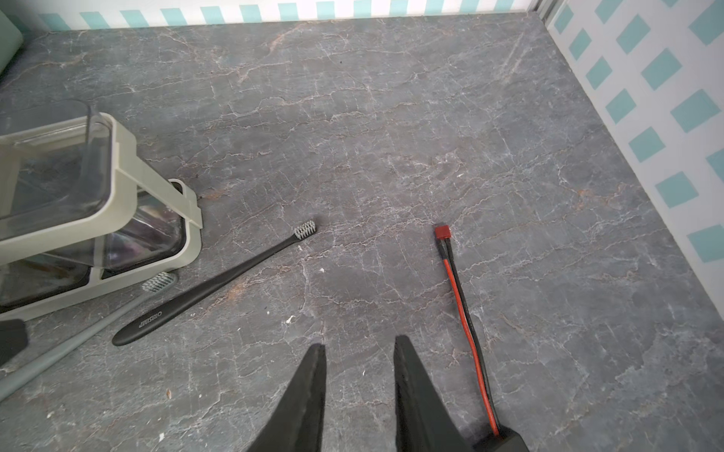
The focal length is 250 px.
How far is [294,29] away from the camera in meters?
0.385

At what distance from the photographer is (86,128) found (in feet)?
0.559

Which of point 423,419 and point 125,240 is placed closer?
point 423,419

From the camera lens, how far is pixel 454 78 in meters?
0.347

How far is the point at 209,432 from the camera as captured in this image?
0.187 metres

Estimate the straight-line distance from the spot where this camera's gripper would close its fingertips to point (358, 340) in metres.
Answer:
0.127

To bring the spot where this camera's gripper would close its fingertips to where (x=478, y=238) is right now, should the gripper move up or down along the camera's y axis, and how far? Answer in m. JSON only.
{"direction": "up", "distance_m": 0.032}

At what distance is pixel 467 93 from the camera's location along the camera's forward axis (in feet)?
1.097

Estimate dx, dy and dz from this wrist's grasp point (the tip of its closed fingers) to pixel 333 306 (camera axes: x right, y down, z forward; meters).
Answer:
(-0.021, 0.022, 0.129)

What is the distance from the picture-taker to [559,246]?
0.250 m

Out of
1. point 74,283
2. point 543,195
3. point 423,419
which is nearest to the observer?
point 423,419

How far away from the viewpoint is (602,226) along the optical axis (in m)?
0.260

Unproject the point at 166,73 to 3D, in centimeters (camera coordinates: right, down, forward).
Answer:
(-25.5, -18.3, 34.2)

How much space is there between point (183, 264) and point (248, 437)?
0.145 meters

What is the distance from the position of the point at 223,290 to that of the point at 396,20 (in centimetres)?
43.3

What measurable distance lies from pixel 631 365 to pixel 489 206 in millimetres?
163

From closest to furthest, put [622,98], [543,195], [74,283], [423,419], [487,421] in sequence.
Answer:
[423,419] → [487,421] → [74,283] → [543,195] → [622,98]

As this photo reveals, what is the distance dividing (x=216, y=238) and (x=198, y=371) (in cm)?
10.6

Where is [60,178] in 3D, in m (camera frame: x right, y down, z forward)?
(-0.186, -0.023, 0.159)

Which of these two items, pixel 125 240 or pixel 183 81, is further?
pixel 183 81

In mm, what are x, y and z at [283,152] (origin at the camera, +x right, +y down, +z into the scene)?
(-83, -71, 292)

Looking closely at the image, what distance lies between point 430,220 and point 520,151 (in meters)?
0.144

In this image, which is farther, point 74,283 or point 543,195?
point 543,195

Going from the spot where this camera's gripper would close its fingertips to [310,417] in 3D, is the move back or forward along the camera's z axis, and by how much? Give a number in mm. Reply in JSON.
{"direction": "back", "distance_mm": 27}

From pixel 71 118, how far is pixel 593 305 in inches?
17.34

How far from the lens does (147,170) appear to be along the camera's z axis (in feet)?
0.622

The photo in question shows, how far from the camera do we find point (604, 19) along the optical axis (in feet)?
1.149
